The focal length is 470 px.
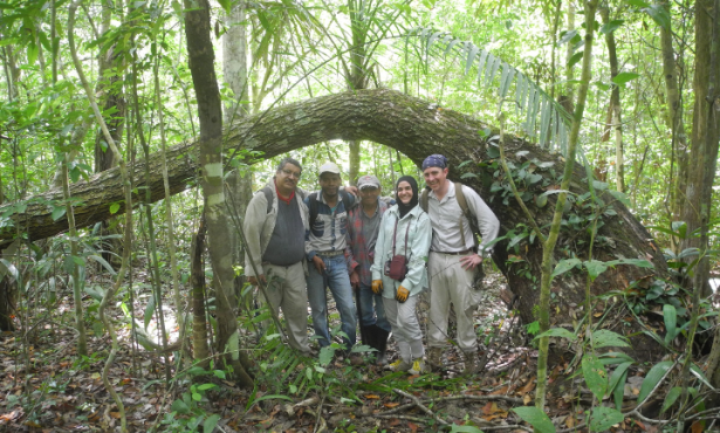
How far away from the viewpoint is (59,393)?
136 inches

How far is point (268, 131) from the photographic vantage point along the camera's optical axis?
4.81 m

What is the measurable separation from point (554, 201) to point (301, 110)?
102 inches

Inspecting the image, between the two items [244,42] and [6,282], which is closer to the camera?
[6,282]

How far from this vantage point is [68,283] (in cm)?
470

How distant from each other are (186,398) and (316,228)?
226 cm

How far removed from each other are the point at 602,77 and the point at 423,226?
7.53 m

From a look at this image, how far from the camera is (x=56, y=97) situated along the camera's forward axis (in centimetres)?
312

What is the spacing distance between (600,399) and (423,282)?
2.34m

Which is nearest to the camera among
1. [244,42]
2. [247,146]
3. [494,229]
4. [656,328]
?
[656,328]

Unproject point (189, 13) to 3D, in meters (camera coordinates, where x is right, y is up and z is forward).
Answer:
(-0.96, 1.14, 2.65)

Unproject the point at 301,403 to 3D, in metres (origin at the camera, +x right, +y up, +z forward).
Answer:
(-0.41, -1.30, 3.29)

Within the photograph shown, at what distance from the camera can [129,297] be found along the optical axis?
3.62m

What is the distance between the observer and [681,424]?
221 centimetres

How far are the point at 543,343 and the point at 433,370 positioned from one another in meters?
2.48

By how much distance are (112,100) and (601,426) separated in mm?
6362

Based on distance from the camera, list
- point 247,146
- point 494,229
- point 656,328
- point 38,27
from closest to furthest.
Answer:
point 38,27, point 656,328, point 494,229, point 247,146

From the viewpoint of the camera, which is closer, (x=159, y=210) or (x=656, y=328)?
(x=656, y=328)

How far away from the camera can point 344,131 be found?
496 cm

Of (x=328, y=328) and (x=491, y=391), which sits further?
(x=328, y=328)

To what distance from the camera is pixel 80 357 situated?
376cm

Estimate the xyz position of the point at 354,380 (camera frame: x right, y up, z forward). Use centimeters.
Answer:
(-5, -131, 377)

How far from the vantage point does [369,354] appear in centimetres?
459
